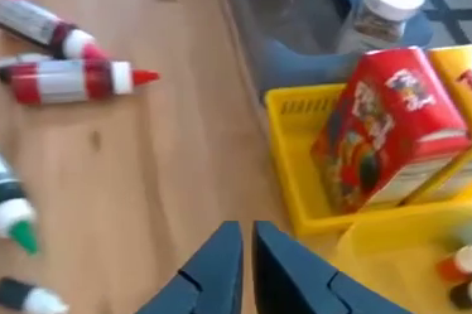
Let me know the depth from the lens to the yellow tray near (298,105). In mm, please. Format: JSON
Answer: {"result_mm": 330}
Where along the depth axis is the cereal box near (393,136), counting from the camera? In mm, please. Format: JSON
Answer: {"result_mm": 242}
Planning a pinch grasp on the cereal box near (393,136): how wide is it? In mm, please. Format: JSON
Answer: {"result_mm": 84}
